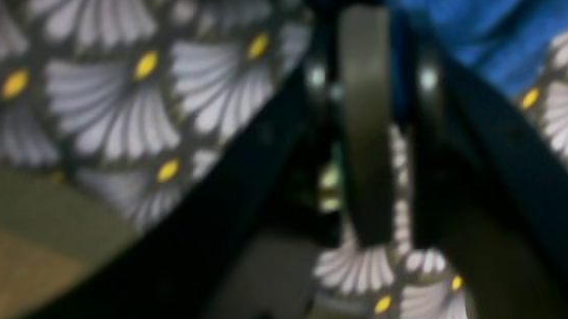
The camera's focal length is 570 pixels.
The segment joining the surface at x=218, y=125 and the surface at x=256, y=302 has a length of 8 centimeters.
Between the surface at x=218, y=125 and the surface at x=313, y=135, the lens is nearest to the surface at x=313, y=135.
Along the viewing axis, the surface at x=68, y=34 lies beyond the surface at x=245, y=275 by 7 centimeters.
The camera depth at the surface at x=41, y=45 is 14 centimeters.
